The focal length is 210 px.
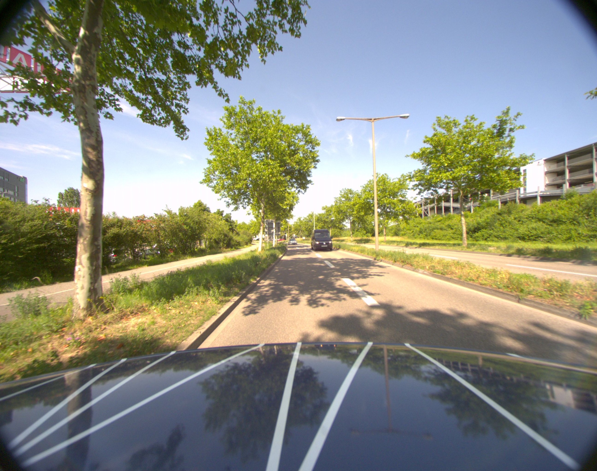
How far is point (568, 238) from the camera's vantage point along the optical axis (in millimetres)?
19548

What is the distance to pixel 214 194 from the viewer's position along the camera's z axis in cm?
1748

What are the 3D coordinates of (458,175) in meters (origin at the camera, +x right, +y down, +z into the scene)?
(12.09, -4.76, 15.96)

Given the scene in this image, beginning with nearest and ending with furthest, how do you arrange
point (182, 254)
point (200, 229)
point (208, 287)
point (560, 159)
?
point (208, 287), point (182, 254), point (200, 229), point (560, 159)

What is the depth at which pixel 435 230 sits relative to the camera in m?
41.7

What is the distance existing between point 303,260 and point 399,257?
640 cm

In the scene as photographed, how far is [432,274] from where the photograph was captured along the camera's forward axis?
7432 mm

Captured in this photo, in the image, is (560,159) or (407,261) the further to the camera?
(560,159)

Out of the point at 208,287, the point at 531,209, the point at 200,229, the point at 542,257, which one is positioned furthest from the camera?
the point at 531,209

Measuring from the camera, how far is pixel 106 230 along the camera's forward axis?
11.4m

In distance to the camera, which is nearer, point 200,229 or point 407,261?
point 407,261

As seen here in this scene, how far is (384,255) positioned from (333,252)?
29.2 feet

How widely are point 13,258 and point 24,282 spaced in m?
1.07

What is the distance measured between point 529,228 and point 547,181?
56.0 m

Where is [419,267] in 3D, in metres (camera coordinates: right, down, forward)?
(4.94, 1.23, 8.60)

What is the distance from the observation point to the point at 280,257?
53.8ft

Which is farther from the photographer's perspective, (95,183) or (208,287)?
(208,287)

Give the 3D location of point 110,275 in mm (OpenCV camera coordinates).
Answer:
(-9415, 1893, 10461)

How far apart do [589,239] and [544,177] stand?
59.0 metres

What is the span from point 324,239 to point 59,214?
67.4 feet

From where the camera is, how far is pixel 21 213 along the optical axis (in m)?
8.48

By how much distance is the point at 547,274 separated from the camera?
7.83 m

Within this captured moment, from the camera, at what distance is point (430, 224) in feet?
156
